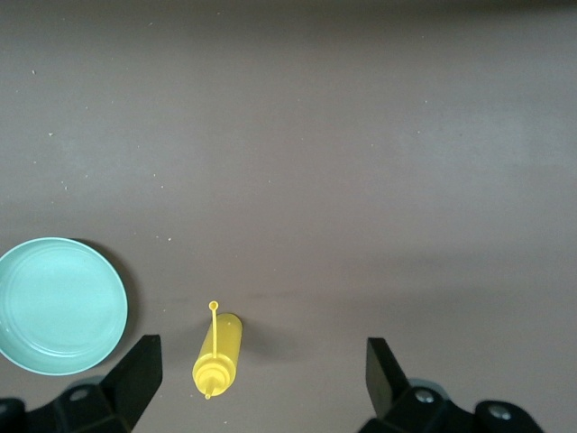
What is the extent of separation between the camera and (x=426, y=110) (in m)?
0.511

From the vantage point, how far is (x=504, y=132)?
518 millimetres

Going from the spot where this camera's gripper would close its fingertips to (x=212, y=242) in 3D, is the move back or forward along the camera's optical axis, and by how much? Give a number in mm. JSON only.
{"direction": "forward", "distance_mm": 348}

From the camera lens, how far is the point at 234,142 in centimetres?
50.3

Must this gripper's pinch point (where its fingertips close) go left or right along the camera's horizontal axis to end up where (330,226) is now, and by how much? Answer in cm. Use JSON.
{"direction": "right", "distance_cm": 6.9}

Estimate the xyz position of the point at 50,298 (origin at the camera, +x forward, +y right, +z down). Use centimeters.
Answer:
(50.3, -34.9, 11.7)

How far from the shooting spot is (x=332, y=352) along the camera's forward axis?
52.9cm

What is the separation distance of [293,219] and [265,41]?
0.258 m

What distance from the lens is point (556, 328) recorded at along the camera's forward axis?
0.543m

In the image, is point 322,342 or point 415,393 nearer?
point 415,393

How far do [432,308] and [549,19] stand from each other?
462 millimetres

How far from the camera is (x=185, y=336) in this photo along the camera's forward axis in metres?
0.520

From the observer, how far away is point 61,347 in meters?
0.507

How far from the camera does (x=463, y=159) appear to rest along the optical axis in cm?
51.8

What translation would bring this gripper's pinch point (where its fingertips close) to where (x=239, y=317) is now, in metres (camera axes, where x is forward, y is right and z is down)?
(0.357, -0.066, 0.088)

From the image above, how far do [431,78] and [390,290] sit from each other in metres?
0.321

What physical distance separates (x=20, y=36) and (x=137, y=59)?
0.161 metres

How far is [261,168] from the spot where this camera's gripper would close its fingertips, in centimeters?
36.9

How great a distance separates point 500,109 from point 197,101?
44.6 cm

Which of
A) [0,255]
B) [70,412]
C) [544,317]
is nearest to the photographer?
[70,412]

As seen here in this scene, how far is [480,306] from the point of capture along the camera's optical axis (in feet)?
1.755

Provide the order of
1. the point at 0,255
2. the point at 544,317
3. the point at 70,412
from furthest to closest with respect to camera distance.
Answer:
the point at 544,317
the point at 0,255
the point at 70,412

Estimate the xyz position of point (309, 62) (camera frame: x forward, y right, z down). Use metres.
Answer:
(0.499, 0.027, -0.223)

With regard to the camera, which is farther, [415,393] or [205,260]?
[205,260]

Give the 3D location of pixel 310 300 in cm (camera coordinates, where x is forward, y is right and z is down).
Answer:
(52.2, 3.0, 12.4)

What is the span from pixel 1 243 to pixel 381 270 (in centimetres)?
55.7
